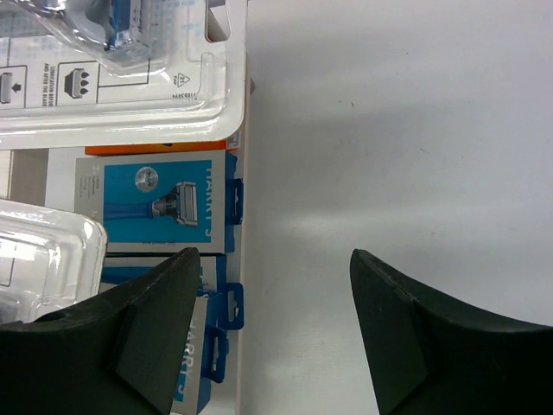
Camera distance of the spot at pixel (x=475, y=254)? -> I'd say 40.2cm.
Camera distance of the spot at pixel (x=523, y=29)? -> I'd say 40.9cm.
Camera distance of the spot at pixel (x=87, y=78)? -> I'd say 11.4cm.
Camera distance of the spot at pixel (x=518, y=22)? -> I'd say 41.0cm.
